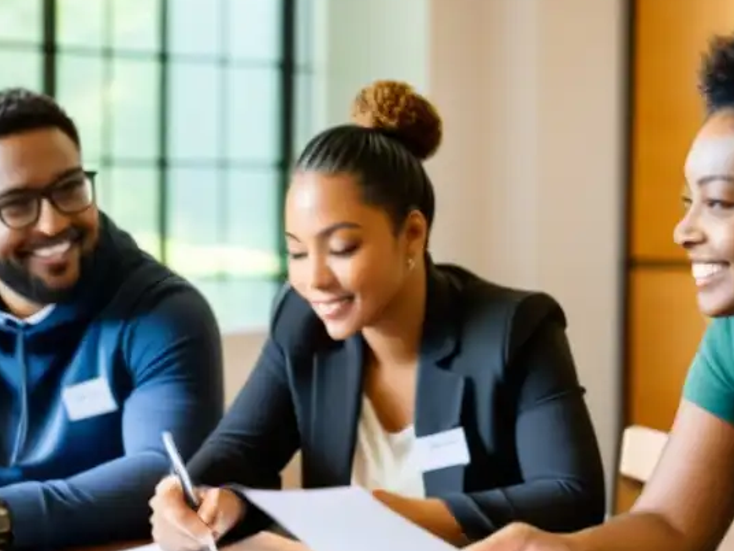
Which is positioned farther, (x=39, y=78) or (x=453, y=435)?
(x=39, y=78)

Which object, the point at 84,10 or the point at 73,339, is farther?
the point at 84,10

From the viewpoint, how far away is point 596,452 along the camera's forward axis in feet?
7.77

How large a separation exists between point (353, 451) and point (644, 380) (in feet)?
9.85

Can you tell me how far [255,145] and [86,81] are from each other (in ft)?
2.36

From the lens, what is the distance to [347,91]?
5.33 m

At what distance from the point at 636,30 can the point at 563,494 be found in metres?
3.37

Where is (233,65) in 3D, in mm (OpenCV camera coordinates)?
(-421, -662, 5286)

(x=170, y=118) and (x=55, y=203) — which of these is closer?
(x=55, y=203)

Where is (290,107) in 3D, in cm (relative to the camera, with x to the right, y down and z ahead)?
(-25, -55, 546)

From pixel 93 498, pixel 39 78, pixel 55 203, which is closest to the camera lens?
pixel 93 498

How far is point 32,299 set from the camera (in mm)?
2691

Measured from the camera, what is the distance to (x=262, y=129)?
5387 mm

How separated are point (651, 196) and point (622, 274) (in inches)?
10.5

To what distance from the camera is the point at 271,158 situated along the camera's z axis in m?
5.41

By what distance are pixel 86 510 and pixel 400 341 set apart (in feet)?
1.87

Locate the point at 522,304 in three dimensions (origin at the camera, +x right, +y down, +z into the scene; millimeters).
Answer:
(227, 43, 2469)

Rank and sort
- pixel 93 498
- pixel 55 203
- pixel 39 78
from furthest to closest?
pixel 39 78, pixel 55 203, pixel 93 498

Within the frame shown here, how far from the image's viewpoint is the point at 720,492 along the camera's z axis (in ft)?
6.92

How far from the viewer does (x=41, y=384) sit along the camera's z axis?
267 centimetres

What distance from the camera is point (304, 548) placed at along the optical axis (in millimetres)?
2130

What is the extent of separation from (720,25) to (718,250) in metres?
3.36

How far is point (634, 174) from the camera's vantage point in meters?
5.40
